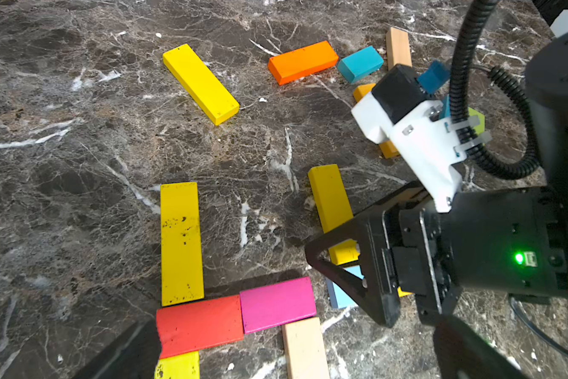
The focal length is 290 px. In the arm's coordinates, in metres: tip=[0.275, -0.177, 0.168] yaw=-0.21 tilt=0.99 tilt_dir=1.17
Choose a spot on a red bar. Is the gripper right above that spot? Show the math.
Red bar: pixel (199, 326)
Where the gripper would land: (242, 330)
Gap right in the picture ≈ -0.030 m
Gap up in the picture ≈ 0.003 m
Picture right, in the arm's axes = (cos(yaw), sin(yaw)) = (cos(-0.21), sin(-0.21)) = (0.978, -0.208)
Picture up, in the arm's axes = (-sin(yaw), cos(yaw)) = (0.208, 0.978)
Move = gap right * picture right + gap up * picture up = -0.030 * (0.978, -0.208) + 0.003 * (0.208, 0.978) = (-0.029, 0.009) m
Target = tip + move = (0.275, -0.177) + (-0.029, 0.009) = (0.246, -0.168) m
Distance to move = sqrt((-0.029)^2 + 0.009^2) = 0.030 m
Lined up (within 0.02 m)? 0.030 >= 0.02, so no
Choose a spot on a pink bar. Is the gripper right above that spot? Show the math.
Pink bar: pixel (277, 304)
Where the gripper would land: (242, 330)
Gap right in the picture ≈ 0.026 m
Gap up in the picture ≈ 0.018 m
Picture right, in the arm's axes = (cos(yaw), sin(yaw)) = (cos(-0.21), sin(-0.21)) = (0.978, -0.208)
Picture up, in the arm's axes = (-sin(yaw), cos(yaw)) = (0.208, 0.978)
Move = gap right * picture right + gap up * picture up = 0.026 * (0.978, -0.208) + 0.018 * (0.208, 0.978) = (0.029, 0.012) m
Target = tip + move = (0.275, -0.177) + (0.029, 0.012) = (0.304, -0.165) m
Distance to move = sqrt(0.029^2 + 0.012^2) = 0.031 m
Lined up (within 0.02 m)? 0.031 >= 0.02, so no
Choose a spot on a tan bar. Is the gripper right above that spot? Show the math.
Tan bar: pixel (310, 375)
Where the gripper would land: (242, 330)
Gap right in the picture ≈ 0.053 m
Gap up in the picture ≈ -0.028 m
Picture right, in the arm's axes = (cos(yaw), sin(yaw)) = (cos(-0.21), sin(-0.21)) = (0.978, -0.208)
Picture up, in the arm's axes = (-sin(yaw), cos(yaw)) = (0.208, 0.978)
Move = gap right * picture right + gap up * picture up = 0.053 * (0.978, -0.208) + (-0.028) * (0.208, 0.978) = (0.046, -0.038) m
Target = tip + move = (0.275, -0.177) + (0.046, -0.038) = (0.321, -0.215) m
Distance to move = sqrt(0.046^2 + (-0.038)^2) = 0.060 m
Lined up (within 0.02 m)? 0.060 >= 0.02, so no
